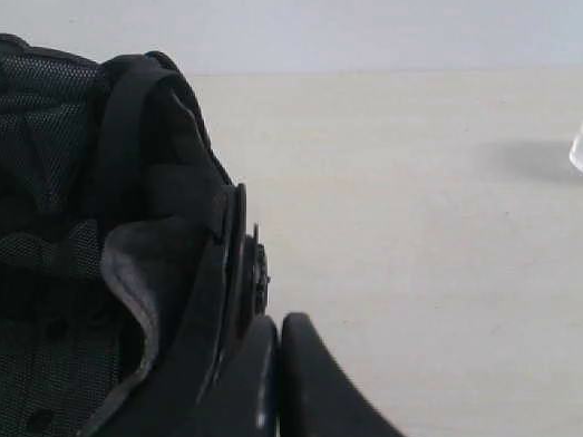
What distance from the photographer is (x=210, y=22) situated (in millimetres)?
656

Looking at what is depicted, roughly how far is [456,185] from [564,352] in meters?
0.185

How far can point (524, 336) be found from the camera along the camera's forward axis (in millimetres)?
343

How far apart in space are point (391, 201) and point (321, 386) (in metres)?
0.385

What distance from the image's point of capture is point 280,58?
0.684 metres

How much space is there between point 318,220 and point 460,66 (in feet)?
1.233

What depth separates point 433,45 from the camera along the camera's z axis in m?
0.678

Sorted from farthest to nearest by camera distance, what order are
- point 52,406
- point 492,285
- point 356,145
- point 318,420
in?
point 356,145, point 492,285, point 52,406, point 318,420

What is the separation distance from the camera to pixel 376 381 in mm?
313

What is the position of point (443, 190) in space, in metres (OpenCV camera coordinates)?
(0.131, -0.025, 0.477)

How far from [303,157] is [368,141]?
75 millimetres

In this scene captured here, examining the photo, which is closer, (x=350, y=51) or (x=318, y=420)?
(x=318, y=420)

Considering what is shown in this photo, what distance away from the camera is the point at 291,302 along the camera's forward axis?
0.362m

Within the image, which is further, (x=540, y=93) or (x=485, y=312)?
(x=540, y=93)

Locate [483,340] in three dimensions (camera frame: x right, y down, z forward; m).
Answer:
(0.116, 0.074, 0.339)

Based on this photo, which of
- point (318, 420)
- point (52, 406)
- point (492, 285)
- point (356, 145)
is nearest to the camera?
point (318, 420)

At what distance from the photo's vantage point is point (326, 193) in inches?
18.46

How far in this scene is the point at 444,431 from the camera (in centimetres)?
28.8

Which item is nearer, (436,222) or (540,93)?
(436,222)

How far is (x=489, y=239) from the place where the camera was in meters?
0.422

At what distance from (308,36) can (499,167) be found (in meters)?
0.292

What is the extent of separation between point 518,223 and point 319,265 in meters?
0.168

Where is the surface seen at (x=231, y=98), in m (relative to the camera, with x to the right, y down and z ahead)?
(-0.069, -0.138, 0.628)
